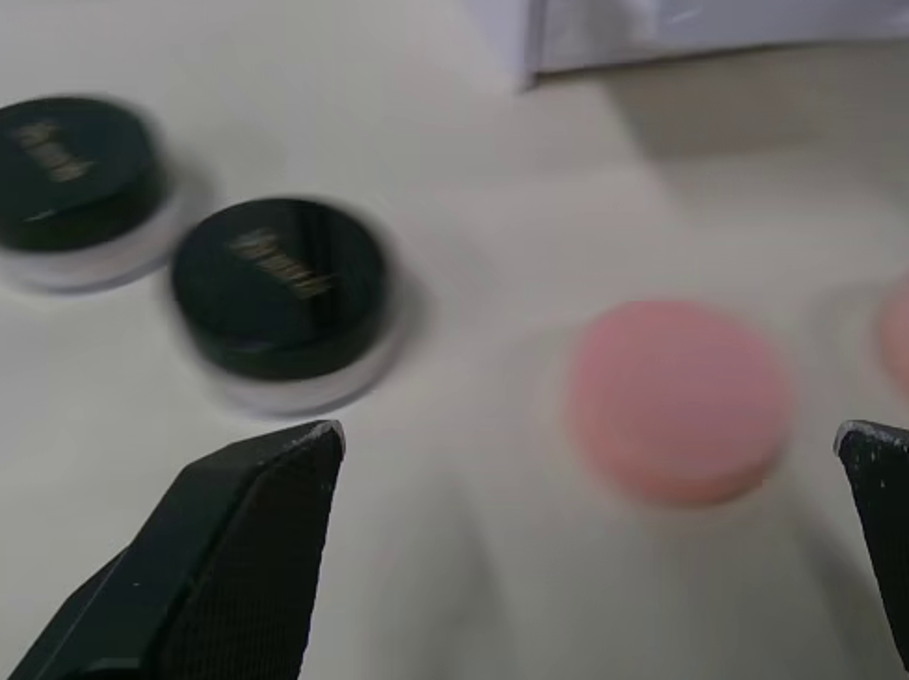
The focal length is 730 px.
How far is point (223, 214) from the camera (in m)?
0.17
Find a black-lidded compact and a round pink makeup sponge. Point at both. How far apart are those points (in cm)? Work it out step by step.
Black-lidded compact: at (287, 283), depth ≈ 16.2 cm
Round pink makeup sponge: at (645, 428), depth ≈ 16.5 cm
Gap across the image ≈ 8.6 cm
Depth gap = 16.5 − 16.2 = 0.3 cm
Straight-line distance = √(gap across the image² + depth gap²) = √(8.6² + 0.3²) = 8.6 cm
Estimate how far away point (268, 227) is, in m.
0.17
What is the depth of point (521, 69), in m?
0.25
